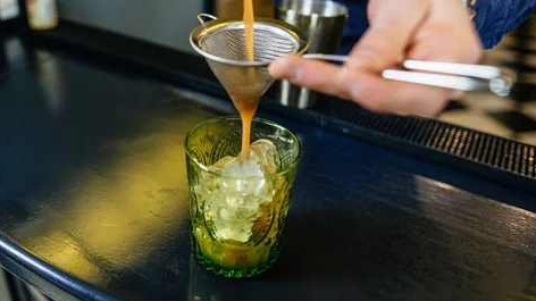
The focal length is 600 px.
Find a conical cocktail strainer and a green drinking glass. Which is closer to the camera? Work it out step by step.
Conical cocktail strainer: at (294, 41), depth ≈ 42.5 cm
Green drinking glass: at (239, 194), depth ≈ 37.6 cm
Compare the depths: 37.6 < 42.5
Closer to the camera: green drinking glass
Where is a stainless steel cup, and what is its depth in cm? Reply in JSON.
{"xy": [317, 33], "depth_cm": 55.9}
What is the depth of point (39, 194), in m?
0.484
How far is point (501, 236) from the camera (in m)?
0.448
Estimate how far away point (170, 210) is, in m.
0.465
